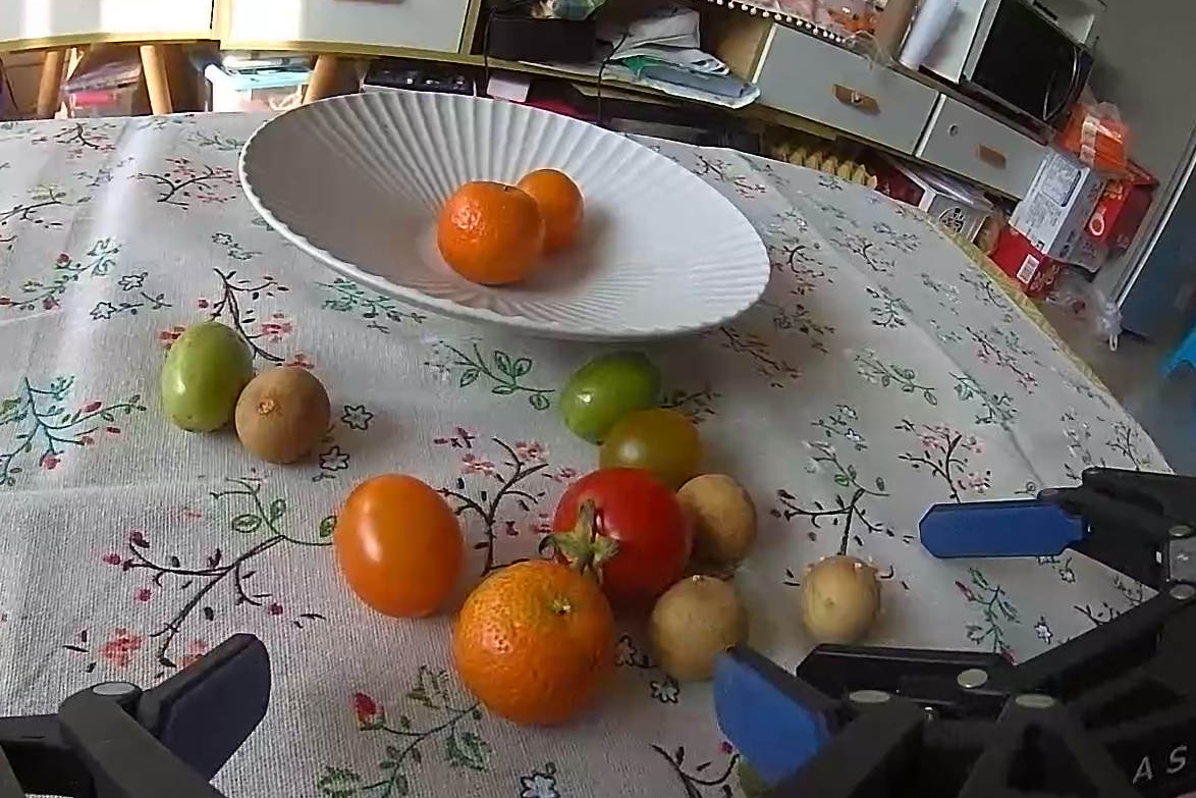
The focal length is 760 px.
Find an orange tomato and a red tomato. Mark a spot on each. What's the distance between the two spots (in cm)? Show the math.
Orange tomato: at (397, 538), depth ≈ 17.0 cm
Red tomato: at (635, 542), depth ≈ 18.0 cm
Offset in the image plane ≈ 5.6 cm
Depth offset = 18.0 - 17.0 = 1.0 cm
Distance = √(offset in the image plane² + depth offset²) = √(5.6² + 1.0²) = 5.7 cm
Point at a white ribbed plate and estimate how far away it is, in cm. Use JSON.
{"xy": [351, 178], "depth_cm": 29.4}
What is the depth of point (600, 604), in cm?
16.5
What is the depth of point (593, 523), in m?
0.179
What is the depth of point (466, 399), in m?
0.246
